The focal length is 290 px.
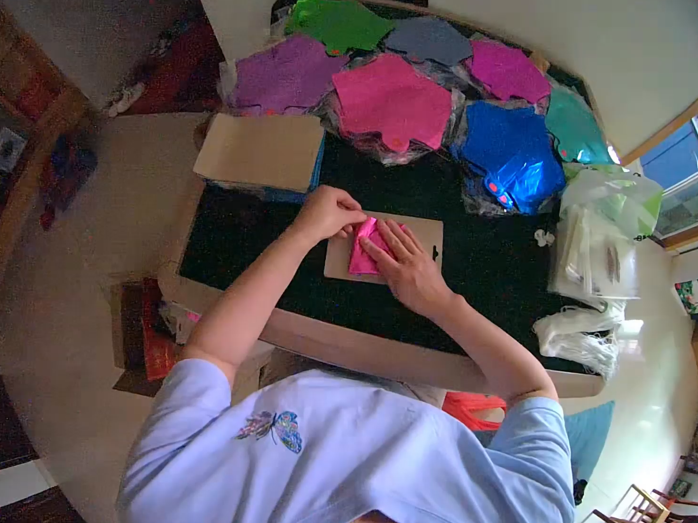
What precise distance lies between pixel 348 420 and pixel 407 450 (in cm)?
6.9

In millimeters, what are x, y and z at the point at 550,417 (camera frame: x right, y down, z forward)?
(250, 192, 256)

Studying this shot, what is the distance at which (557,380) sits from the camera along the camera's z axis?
415 millimetres

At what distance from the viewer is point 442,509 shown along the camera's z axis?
0.511 feet

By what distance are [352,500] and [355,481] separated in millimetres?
21

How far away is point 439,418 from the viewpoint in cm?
28.5

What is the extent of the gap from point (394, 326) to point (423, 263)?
101 millimetres

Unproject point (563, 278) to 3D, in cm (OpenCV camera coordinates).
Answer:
(37.4, 3.0, 40.6)

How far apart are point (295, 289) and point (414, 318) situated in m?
0.183

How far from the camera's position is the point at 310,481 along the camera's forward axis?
0.572ft

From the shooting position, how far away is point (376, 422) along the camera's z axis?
27.1 cm

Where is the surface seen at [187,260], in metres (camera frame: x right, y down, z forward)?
(-0.264, -0.001, 0.426)

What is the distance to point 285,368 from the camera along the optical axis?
53.7 cm

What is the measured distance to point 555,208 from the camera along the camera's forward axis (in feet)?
1.509

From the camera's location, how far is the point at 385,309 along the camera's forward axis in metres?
0.420

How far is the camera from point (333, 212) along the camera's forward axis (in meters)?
0.400
